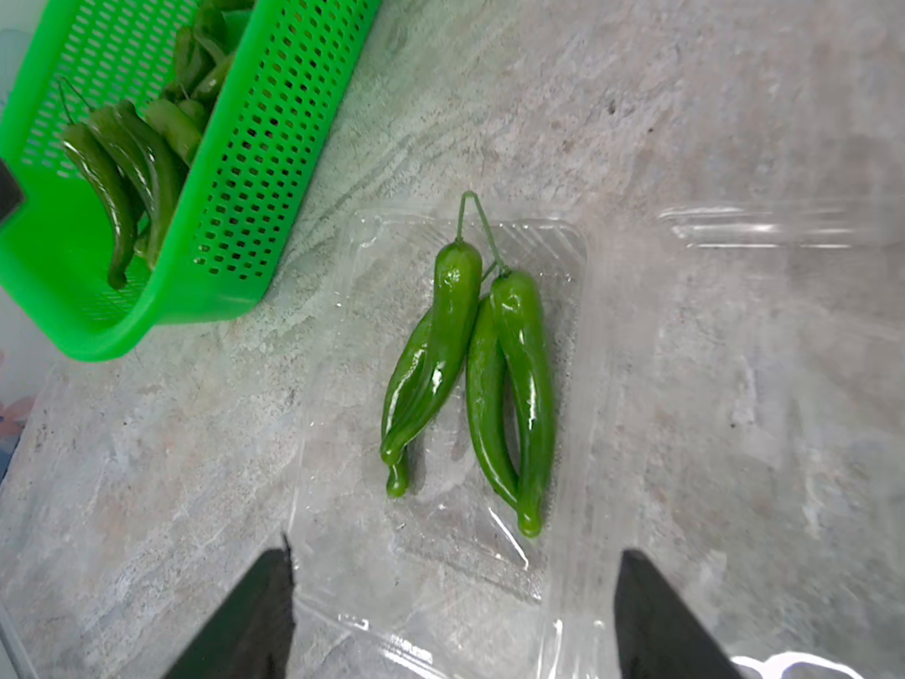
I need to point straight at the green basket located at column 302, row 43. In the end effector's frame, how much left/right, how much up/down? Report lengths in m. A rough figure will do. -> Left: 0.09 m, up: 0.05 m.
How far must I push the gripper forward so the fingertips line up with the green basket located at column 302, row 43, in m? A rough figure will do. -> ~0.28 m.
